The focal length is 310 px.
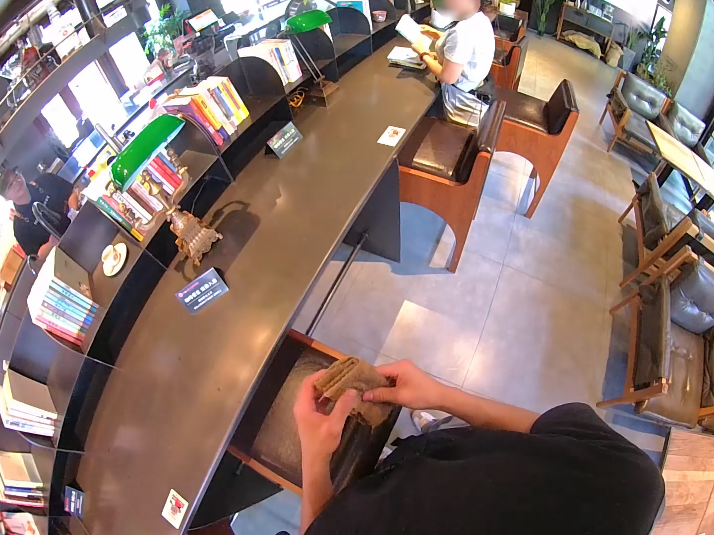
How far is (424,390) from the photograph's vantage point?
419mm

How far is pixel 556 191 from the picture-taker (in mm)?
2061

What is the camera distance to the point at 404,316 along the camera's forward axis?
5.432ft

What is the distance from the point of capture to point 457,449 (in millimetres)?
350

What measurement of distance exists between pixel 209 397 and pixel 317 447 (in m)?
0.493

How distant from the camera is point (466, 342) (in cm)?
152.9

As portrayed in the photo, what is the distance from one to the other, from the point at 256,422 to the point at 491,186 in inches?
80.46

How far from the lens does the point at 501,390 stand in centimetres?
135.0

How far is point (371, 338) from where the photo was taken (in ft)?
5.263

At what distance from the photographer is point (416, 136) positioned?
1.302 metres

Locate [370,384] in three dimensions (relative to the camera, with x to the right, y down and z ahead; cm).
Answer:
(1.9, 16.9, 41.8)

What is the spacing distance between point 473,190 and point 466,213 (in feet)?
0.493

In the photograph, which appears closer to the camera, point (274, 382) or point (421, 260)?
point (274, 382)

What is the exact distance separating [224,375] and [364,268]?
118.2 centimetres

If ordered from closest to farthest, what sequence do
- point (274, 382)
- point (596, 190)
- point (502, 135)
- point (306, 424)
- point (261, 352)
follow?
point (306, 424)
point (261, 352)
point (274, 382)
point (502, 135)
point (596, 190)

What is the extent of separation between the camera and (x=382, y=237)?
65.56 inches

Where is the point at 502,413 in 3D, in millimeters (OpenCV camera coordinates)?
(220, 222, 386)

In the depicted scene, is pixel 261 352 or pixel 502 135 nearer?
pixel 261 352

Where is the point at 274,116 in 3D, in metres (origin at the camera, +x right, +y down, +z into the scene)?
(-0.378, -0.687, 1.225)

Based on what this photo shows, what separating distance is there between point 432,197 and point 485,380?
95.9 cm

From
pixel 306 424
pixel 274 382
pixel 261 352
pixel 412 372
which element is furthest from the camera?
pixel 274 382

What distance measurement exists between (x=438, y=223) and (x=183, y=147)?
1474 mm

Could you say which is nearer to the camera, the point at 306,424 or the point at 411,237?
the point at 306,424
